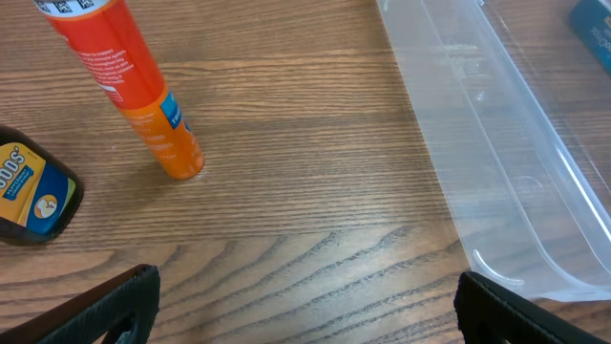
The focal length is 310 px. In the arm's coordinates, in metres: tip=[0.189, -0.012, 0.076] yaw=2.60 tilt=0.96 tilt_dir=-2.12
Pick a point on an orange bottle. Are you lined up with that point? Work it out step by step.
Orange bottle: at (94, 23)
Spot straight below the gripper: (301, 311)
Error right in the picture ~ -0.082 m
Error up in the picture ~ 0.090 m
Picture right, in the arm's axes = (cos(yaw), sin(yaw)) = (cos(2.60), sin(2.60)) = (-0.857, 0.516)
Picture up, in the arm's axes = (-sin(yaw), cos(yaw)) = (-0.516, -0.857)
Move = error right * picture right + error up * picture up = -0.082 * (-0.857, 0.516) + 0.090 * (-0.516, -0.857) = (0.024, -0.119) m
New position = tip + move = (0.189, -0.012) + (0.024, -0.119) = (0.213, -0.131) m
Length of the move = sqrt(0.024**2 + (-0.119)**2) = 0.121 m
Lined up (within 0.02 m)? 0.121 >= 0.02, so no
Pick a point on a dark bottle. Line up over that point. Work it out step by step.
Dark bottle: at (41, 186)
Spot straight below the gripper: (301, 311)
Error right in the picture ~ -0.149 m
Error up in the picture ~ 0.059 m
Picture right, in the arm's axes = (cos(yaw), sin(yaw)) = (cos(2.60), sin(2.60)) = (-0.857, 0.516)
Picture up, in the arm's axes = (-sin(yaw), cos(yaw)) = (-0.516, -0.857)
Move = error right * picture right + error up * picture up = -0.149 * (-0.857, 0.516) + 0.059 * (-0.516, -0.857) = (0.097, -0.127) m
New position = tip + move = (0.189, -0.012) + (0.097, -0.127) = (0.286, -0.139) m
Length of the move = sqrt(0.097**2 + (-0.127)**2) = 0.160 m
Lined up before moving (within 0.02 m)? 0.160 >= 0.02, so no
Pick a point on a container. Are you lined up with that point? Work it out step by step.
Container: at (508, 82)
Spot straight below the gripper: (301, 311)
Error right in the picture ~ 0.171 m
Error up in the picture ~ 0.178 m
Picture right, in the arm's axes = (cos(yaw), sin(yaw)) = (cos(2.60), sin(2.60)) = (-0.857, 0.516)
Picture up, in the arm's axes = (-sin(yaw), cos(yaw)) = (-0.516, -0.857)
Move = error right * picture right + error up * picture up = 0.171 * (-0.857, 0.516) + 0.178 * (-0.516, -0.857) = (-0.238, -0.064) m
New position = tip + move = (0.189, -0.012) + (-0.238, -0.064) = (-0.049, -0.076) m
Length of the move = sqrt((-0.238)**2 + (-0.064)**2) = 0.246 m
Lined up (within 0.02 m)? 0.246 >= 0.02, so no
